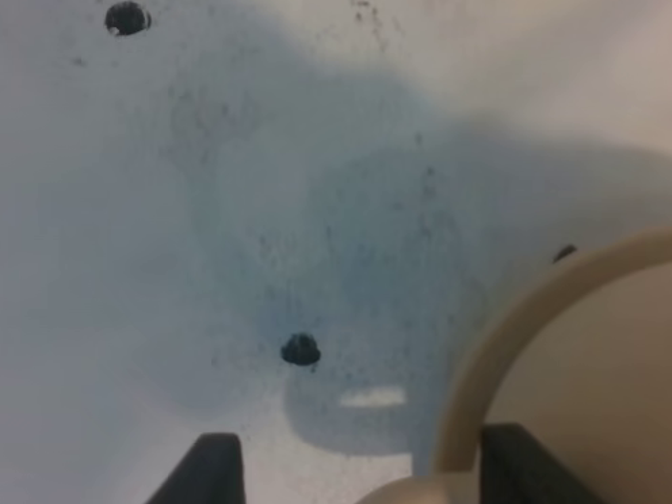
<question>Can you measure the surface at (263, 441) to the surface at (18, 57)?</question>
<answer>9.4 cm.</answer>
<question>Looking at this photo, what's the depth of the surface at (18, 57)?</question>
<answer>17.0 cm.</answer>
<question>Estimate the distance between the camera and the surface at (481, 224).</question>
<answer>17.4 cm.</answer>
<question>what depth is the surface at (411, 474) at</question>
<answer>17.8 cm.</answer>
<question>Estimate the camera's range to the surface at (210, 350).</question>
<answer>17.5 cm.</answer>
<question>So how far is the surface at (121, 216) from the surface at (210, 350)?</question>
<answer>3.4 cm.</answer>
